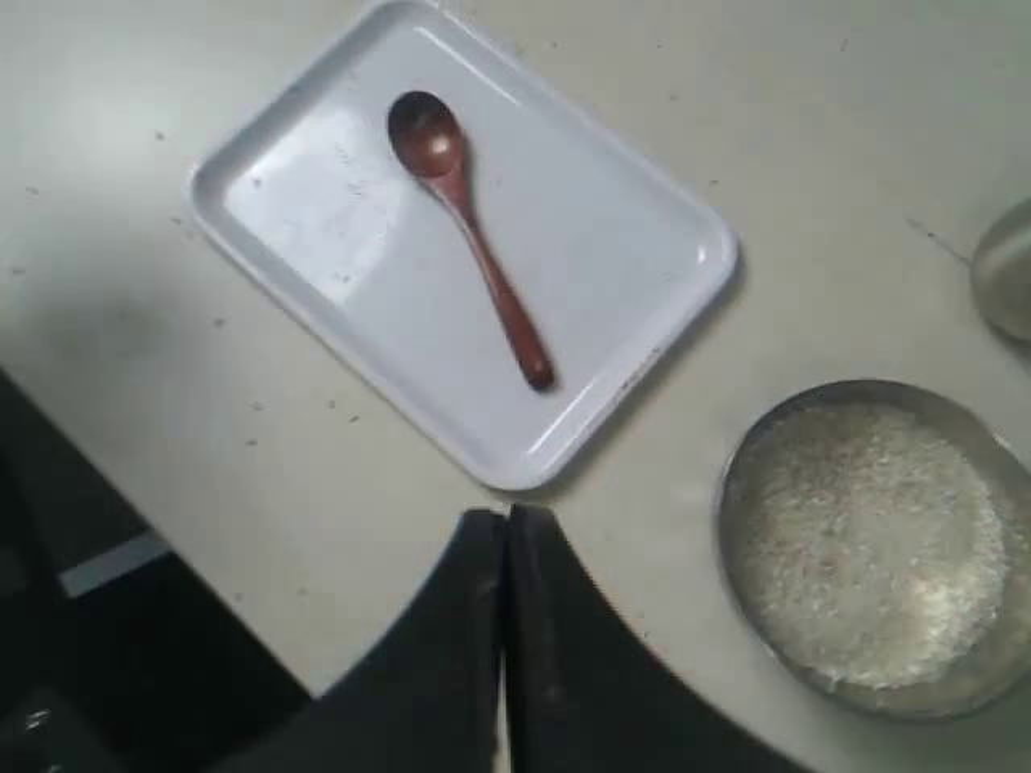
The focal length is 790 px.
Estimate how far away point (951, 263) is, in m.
0.430
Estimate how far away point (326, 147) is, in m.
0.462
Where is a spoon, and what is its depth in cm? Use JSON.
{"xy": [424, 129], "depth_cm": 44.8}
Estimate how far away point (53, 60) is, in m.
0.487
